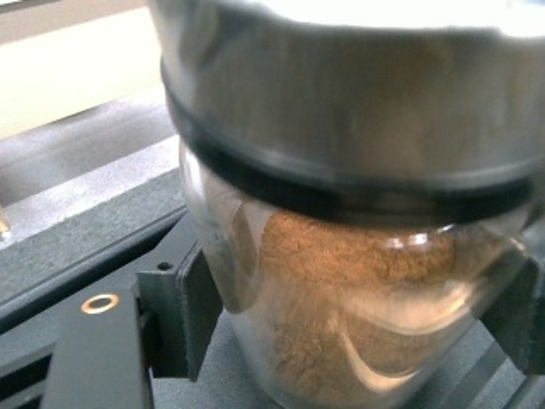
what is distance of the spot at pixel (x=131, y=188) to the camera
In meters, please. Approx. 1.38 metres
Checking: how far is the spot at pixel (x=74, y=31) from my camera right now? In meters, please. Approx. 1.08 metres
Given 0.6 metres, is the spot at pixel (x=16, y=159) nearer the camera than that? Nope
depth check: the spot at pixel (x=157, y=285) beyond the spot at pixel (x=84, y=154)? Nope
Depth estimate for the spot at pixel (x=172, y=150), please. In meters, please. Approx. 1.51 metres
